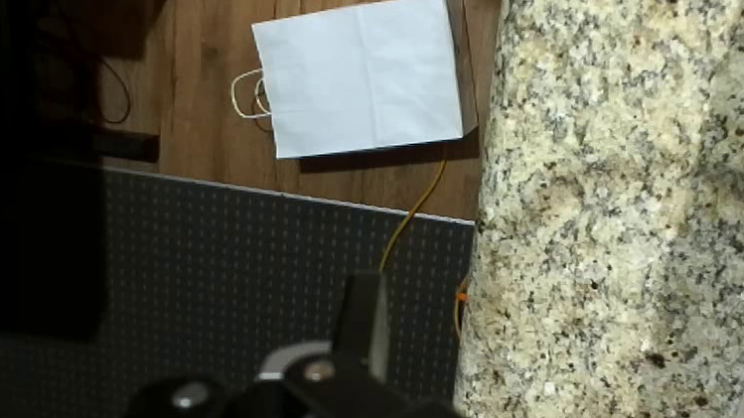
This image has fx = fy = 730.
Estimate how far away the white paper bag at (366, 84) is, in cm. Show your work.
Real size ≈ 22.8 cm
Opposite edges: (356, 6), (375, 148)
Size in the image = √((375 - 356)² + (148 - 6)²) = 143 px
Depth = focal length × real size / size in the image = 730 × 22.8 / 143 = 116.4 cm
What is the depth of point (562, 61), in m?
0.441
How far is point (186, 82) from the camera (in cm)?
135.0
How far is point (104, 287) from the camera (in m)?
1.490
